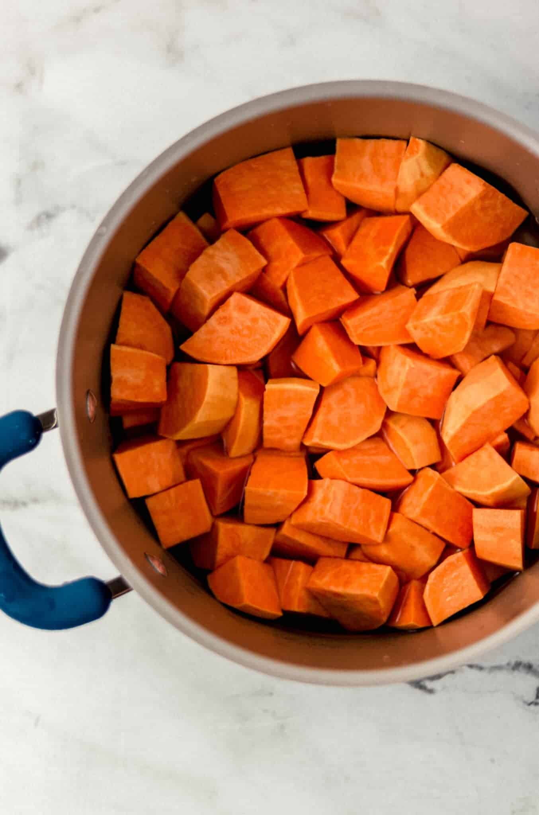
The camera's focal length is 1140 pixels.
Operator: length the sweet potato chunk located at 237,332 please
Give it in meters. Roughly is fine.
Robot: 0.05 meters
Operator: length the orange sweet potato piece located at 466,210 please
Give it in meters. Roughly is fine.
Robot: 0.04 meters
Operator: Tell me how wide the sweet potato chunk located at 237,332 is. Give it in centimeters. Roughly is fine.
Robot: 3 centimeters
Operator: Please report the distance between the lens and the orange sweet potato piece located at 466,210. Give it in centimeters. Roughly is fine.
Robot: 48 centimeters
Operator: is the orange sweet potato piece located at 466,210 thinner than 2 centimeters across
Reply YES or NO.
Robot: NO
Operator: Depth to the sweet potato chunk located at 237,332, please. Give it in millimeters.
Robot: 488 millimeters
